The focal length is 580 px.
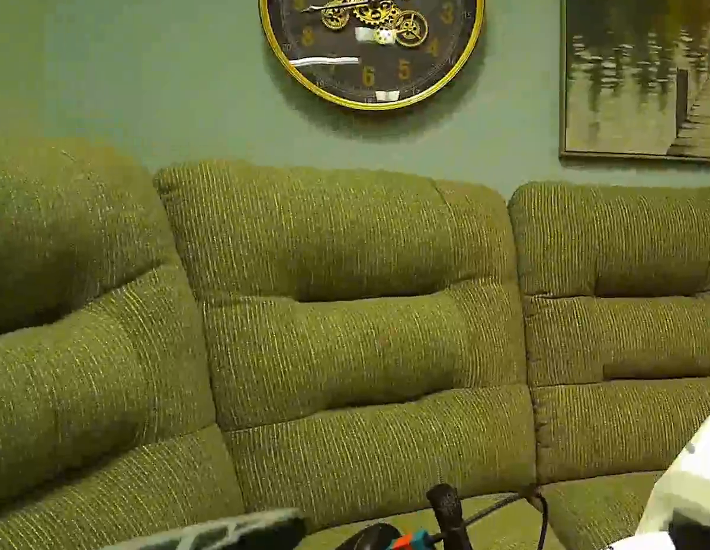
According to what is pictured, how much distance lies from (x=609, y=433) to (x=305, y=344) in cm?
65.3

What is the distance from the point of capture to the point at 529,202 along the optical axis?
1285 millimetres

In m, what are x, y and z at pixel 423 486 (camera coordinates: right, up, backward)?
(0.113, -0.383, -1.014)

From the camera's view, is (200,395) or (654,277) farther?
(654,277)

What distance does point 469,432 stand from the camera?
1.082 meters

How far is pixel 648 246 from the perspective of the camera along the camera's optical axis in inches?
47.54

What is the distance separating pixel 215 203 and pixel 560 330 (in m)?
0.729

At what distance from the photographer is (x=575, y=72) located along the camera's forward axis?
1.588 m

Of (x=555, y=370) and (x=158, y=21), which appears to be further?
(x=158, y=21)

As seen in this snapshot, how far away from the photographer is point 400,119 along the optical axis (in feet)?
5.398

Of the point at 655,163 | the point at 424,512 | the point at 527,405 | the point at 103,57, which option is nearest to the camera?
the point at 424,512

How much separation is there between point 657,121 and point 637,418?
0.934 meters

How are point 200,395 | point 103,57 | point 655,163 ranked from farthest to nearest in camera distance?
point 103,57 → point 655,163 → point 200,395

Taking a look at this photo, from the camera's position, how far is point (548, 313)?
121.3cm

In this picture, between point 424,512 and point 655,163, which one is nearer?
point 424,512

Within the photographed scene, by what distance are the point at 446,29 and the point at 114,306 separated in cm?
116.4

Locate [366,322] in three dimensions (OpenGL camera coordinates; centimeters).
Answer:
(1.6, -8.5, -109.8)

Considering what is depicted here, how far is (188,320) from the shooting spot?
94.0 cm

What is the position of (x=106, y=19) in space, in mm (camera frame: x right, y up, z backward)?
(-696, 711, -1687)

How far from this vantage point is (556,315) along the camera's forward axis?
3.962 feet

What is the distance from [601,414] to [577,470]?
5.28 inches

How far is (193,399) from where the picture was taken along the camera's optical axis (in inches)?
34.95

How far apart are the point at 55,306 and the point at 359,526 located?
1.861 ft
